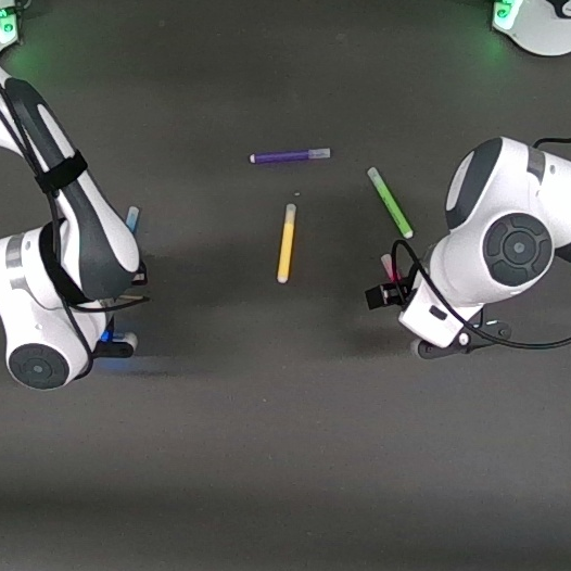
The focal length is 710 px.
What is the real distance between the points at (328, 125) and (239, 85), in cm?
17.0
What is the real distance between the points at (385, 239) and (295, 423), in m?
0.323
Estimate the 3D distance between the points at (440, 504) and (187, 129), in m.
0.708
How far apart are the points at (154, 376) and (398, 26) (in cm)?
74.9
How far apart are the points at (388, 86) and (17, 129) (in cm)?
72.0
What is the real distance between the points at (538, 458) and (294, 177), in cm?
55.9
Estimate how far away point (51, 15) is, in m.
1.305
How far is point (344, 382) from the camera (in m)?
1.047
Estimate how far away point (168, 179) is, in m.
1.176
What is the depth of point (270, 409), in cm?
103.7
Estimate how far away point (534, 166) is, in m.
0.715
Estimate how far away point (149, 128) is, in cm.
121.4
